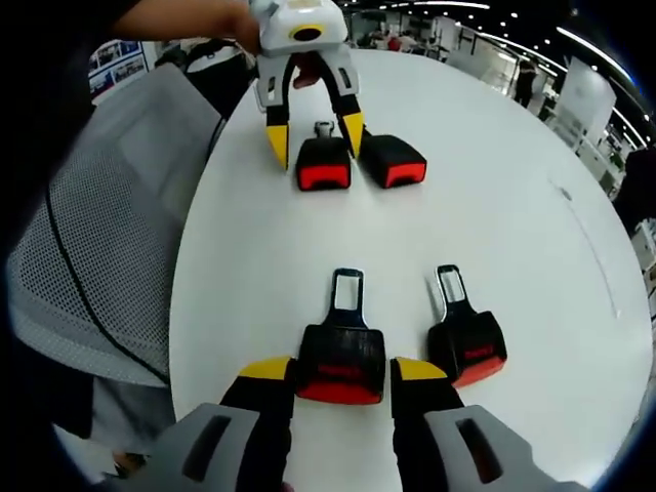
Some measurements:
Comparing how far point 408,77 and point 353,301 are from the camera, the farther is point 408,77.
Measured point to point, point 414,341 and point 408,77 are seventy-three centimetres apart.
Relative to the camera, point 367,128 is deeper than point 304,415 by sixteen centimetres.
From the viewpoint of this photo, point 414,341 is fourteen centimetres away.
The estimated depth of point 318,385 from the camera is ten centimetres.
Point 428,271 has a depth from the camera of sixteen centimetres.
